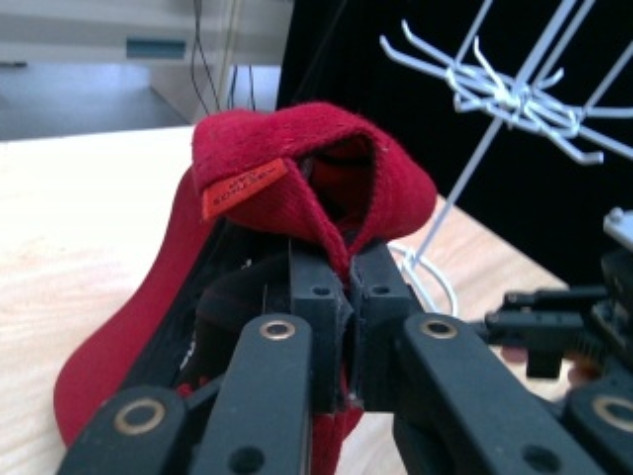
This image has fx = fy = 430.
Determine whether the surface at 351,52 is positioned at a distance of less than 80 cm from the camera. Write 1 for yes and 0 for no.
0

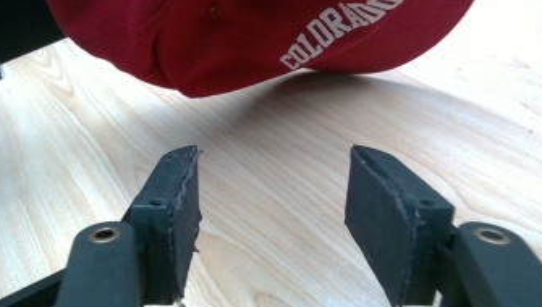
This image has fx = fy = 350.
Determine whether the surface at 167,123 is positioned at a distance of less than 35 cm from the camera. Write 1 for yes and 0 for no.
1

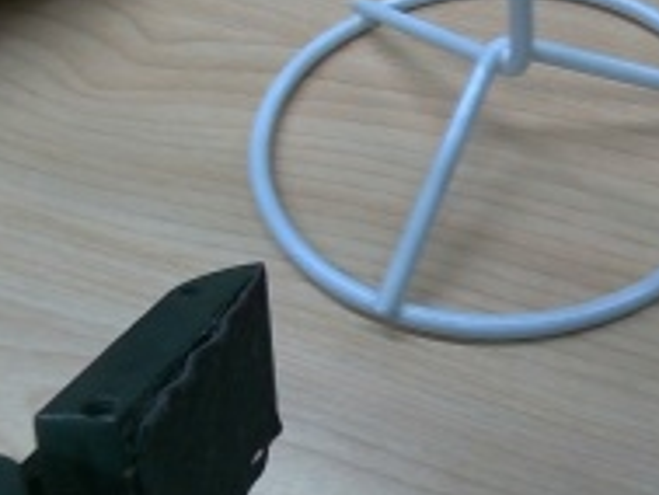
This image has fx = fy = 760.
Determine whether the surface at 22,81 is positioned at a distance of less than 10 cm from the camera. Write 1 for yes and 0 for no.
0

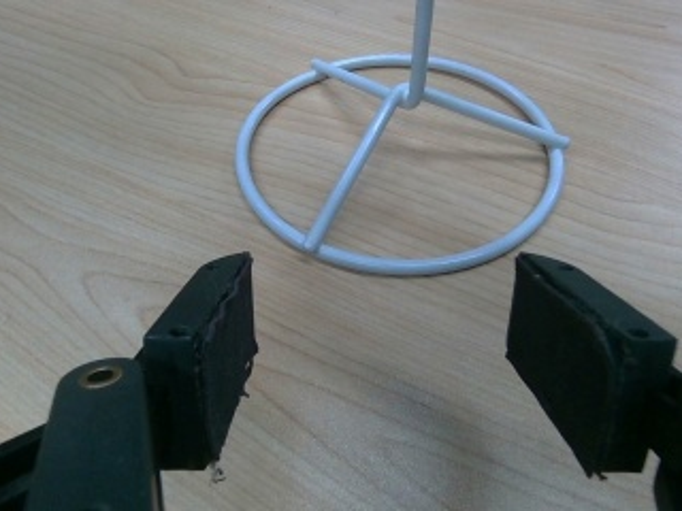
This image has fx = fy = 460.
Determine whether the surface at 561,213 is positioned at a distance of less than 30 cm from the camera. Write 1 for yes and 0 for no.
1

